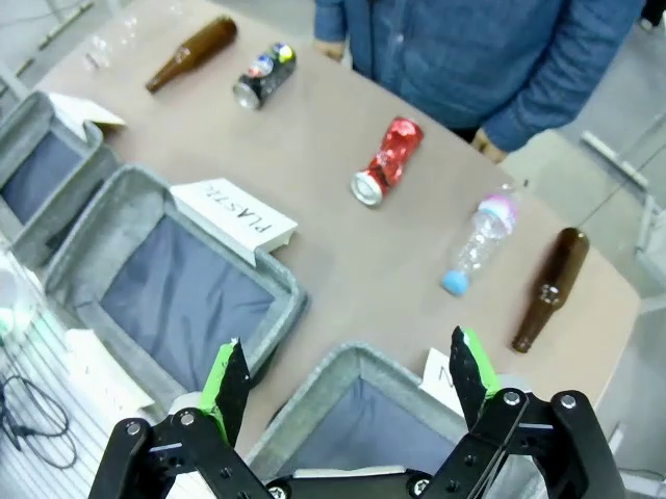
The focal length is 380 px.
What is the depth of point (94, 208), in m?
0.379
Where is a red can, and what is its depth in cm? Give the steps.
Pixel: (387, 158)
Opposite edges: (376, 154), (403, 173)
Size in the image = sqrt((403 - 376)^2 + (173 - 154)^2) = 33 px
Actual size ≈ 4.5 cm
Distance from the camera = focal length * actual size / size in the image = 380 * 4.5 / 33 = 51.8 cm
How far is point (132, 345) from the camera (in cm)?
41.3
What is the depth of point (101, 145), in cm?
41.2
